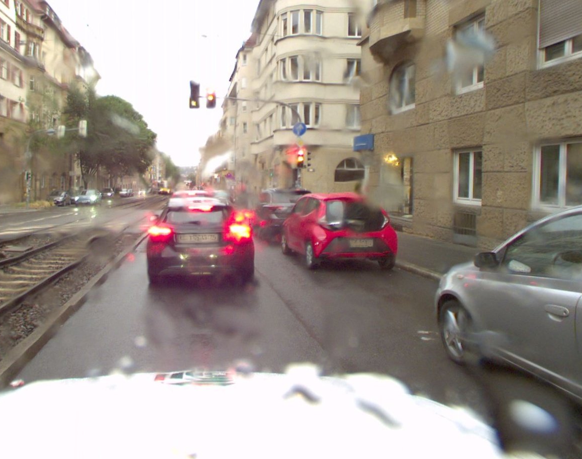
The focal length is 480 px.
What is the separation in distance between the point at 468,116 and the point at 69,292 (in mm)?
10250

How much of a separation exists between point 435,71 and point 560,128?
498cm

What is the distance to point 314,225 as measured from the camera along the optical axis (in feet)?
31.2

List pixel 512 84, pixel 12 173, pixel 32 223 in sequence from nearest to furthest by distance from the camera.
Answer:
pixel 512 84 < pixel 32 223 < pixel 12 173

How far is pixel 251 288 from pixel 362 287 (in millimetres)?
2648

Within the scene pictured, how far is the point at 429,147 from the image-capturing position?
582 inches

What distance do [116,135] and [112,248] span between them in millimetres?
46713

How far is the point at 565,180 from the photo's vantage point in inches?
403

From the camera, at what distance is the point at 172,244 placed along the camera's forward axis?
24.6 ft

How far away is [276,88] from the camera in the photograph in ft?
117

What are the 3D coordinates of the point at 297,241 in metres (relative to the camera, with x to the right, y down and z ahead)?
(0.04, 0.22, 10.32)

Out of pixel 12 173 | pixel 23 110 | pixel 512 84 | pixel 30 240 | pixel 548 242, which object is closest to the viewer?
pixel 548 242

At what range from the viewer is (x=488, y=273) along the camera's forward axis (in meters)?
4.31

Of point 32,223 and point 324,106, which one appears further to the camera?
point 324,106

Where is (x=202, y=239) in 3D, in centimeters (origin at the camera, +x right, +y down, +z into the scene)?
(-143, 16, 755)

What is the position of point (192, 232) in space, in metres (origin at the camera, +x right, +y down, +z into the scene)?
(-1.59, 0.05, 7.52)

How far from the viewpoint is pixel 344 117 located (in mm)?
35366

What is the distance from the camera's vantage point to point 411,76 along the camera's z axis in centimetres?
1747

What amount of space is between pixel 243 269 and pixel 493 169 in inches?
273

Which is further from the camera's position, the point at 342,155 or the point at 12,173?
the point at 12,173

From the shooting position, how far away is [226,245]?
7.68 m

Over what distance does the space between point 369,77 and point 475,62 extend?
669cm

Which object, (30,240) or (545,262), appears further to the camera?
(30,240)
